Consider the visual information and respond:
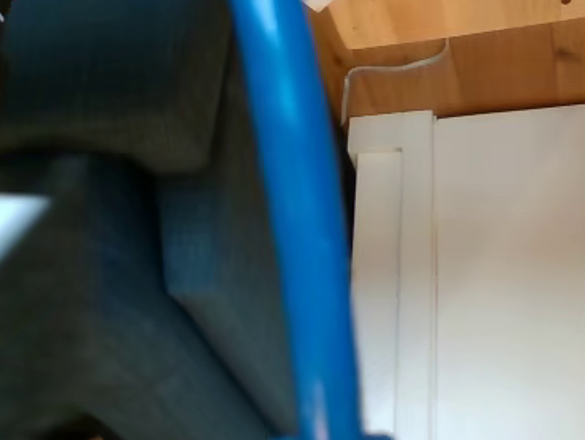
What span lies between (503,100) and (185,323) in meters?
1.323

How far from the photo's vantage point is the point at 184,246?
1264 millimetres

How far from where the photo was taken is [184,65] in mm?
1199

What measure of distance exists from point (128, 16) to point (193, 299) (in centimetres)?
36.4

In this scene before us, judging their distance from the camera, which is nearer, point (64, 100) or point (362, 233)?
point (64, 100)

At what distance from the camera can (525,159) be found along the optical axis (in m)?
2.171

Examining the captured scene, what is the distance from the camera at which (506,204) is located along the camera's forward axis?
2.082 meters

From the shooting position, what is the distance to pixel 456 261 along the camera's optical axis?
1982 millimetres

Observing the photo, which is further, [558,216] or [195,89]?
[558,216]

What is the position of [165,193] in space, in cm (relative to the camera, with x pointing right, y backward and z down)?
(-16.8, -129.7, -3.5)

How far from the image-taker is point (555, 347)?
5.903 feet

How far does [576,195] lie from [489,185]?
19.1 centimetres

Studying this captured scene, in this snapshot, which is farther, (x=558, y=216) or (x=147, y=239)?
(x=558, y=216)

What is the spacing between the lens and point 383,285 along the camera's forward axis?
6.433 feet

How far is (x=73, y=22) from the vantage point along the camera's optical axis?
1.242 meters

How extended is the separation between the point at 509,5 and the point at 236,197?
63.9 cm

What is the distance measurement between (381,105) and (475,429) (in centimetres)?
96.1

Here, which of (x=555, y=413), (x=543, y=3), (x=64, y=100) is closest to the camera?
(x=543, y=3)

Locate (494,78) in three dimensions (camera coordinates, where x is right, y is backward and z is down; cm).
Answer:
(48.5, -229.5, -34.2)

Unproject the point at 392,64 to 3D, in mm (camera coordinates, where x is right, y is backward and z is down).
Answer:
(241, -2305, -375)

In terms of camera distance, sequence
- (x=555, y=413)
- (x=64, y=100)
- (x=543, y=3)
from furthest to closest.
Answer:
(x=555, y=413)
(x=64, y=100)
(x=543, y=3)

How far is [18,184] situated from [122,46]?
213mm

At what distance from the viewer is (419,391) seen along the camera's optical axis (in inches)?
70.96
